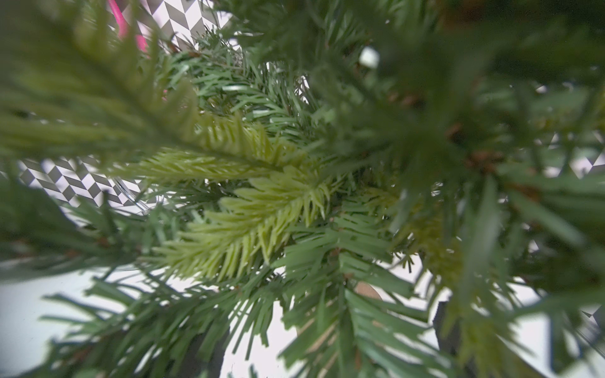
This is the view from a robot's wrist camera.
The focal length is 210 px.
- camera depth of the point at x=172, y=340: 7 centimetres
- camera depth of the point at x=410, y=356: 7 centimetres
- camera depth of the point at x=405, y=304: 9 centimetres
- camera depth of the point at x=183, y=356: 7 centimetres
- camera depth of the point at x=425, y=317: 8 centimetres
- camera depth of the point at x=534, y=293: 7 centimetres
